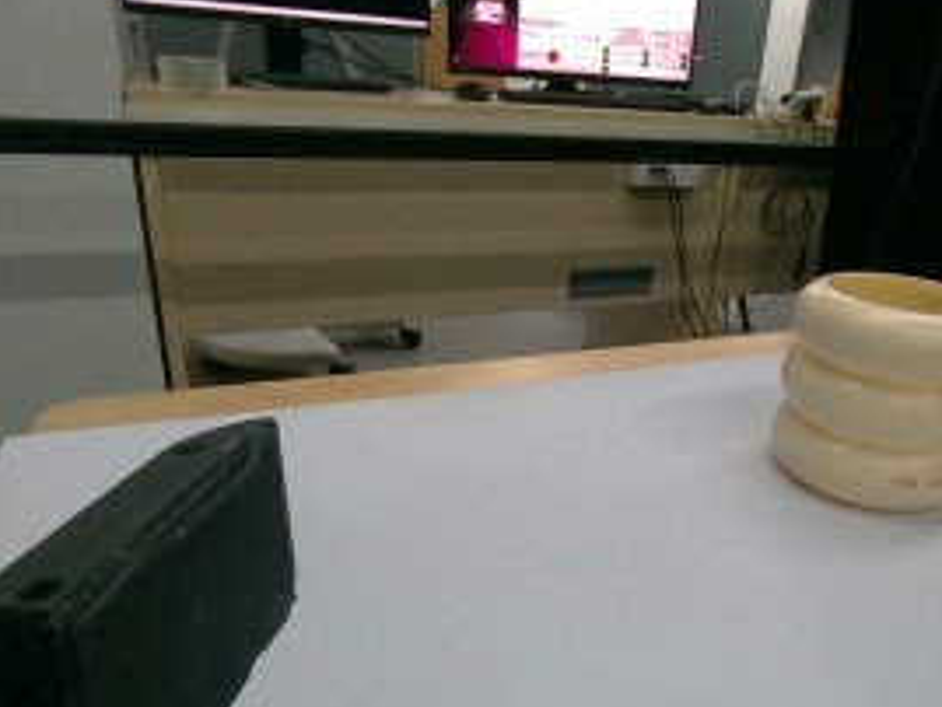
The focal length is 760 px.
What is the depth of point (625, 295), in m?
1.735
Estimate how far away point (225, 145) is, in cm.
99.8
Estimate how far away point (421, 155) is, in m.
1.124
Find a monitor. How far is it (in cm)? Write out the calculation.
Location: (569, 33)
Endpoints: (449, 35), (695, 35)
Size in the image = 695 − 449 = 246 px
True size ≈ 60.5 cm
Distance = focal length × true size / size in the image = 760 × 60.5 / 246 = 186.9 cm
